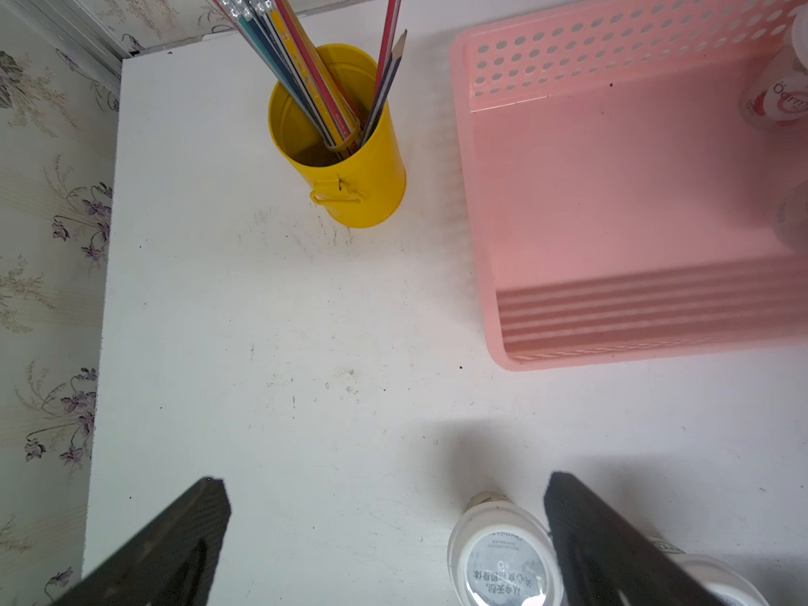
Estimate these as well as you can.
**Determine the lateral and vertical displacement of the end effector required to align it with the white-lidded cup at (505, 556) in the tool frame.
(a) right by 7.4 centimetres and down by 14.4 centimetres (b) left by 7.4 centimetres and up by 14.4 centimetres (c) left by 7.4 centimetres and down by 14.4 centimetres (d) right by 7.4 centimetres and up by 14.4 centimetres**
a

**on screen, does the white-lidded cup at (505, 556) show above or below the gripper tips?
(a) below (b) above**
a

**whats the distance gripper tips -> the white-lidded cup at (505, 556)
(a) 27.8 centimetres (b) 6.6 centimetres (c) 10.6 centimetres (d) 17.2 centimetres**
d

